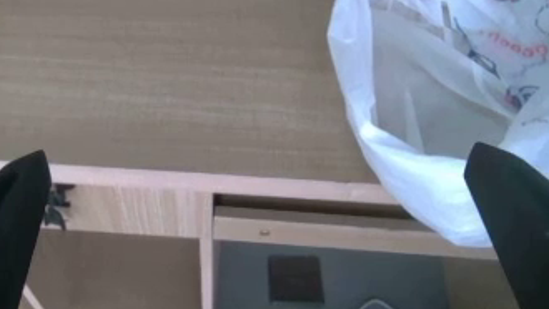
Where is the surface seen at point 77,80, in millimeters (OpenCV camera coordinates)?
(-191, -71, 520)

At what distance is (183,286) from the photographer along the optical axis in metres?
1.021

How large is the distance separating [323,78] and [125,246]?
2.144ft

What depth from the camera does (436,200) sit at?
0.405 meters

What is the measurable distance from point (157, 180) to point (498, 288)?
2.405 feet

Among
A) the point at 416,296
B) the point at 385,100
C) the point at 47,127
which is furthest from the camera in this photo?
the point at 416,296

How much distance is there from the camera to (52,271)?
869 millimetres

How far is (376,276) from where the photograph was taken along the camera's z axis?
1.205m

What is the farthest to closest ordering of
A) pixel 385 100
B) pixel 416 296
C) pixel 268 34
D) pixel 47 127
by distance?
1. pixel 416 296
2. pixel 268 34
3. pixel 385 100
4. pixel 47 127

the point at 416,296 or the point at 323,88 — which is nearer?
the point at 323,88

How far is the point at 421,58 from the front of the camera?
573mm

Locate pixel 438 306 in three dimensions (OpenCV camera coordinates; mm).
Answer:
(340, 321, 1177)

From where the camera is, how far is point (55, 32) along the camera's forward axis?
558mm

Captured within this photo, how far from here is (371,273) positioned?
1210mm

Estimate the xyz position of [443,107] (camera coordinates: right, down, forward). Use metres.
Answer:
(0.157, -0.043, 0.542)

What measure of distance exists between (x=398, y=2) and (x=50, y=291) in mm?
676

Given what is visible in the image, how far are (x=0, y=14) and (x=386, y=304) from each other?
36.49 inches

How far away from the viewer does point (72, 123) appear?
19.14 inches

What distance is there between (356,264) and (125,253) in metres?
0.503

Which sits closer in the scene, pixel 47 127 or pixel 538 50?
pixel 47 127

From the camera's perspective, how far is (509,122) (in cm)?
53.8

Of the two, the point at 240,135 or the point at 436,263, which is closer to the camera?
the point at 240,135

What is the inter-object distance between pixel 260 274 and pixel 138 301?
289 millimetres
